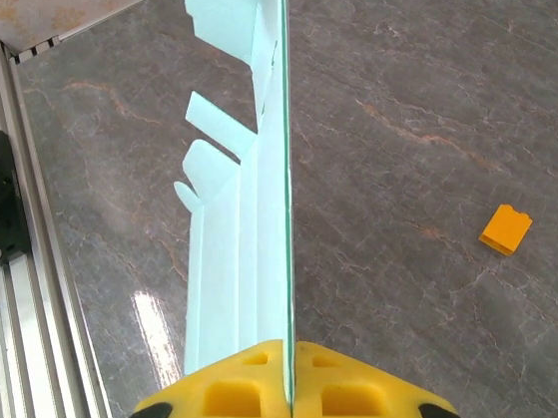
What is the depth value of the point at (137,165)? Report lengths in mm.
Roughly 490 mm.
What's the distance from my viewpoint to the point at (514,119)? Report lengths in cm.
Roughly 42.1 cm.
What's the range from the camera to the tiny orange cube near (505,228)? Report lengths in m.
Roughly 0.359 m.
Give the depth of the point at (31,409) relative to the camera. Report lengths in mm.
Roughly 388 mm.
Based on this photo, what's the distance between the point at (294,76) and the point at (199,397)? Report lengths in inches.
Roughly 19.0 in.
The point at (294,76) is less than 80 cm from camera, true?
Yes.
